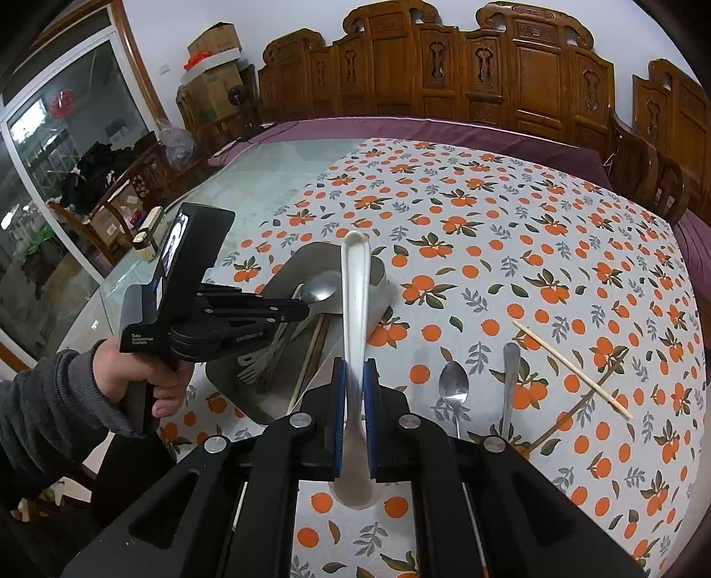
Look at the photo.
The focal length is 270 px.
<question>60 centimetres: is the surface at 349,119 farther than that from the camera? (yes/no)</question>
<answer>Yes.</answer>
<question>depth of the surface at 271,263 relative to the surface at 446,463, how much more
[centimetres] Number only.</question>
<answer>35.5</answer>
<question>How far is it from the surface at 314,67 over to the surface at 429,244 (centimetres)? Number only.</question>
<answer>155.9</answer>
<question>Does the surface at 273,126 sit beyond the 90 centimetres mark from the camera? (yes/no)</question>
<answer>Yes.</answer>
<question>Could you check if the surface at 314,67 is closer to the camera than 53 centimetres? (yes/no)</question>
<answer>No.</answer>
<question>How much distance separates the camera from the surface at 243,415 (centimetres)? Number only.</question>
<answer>26.8</answer>
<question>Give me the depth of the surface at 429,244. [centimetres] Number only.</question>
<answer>36.8</answer>
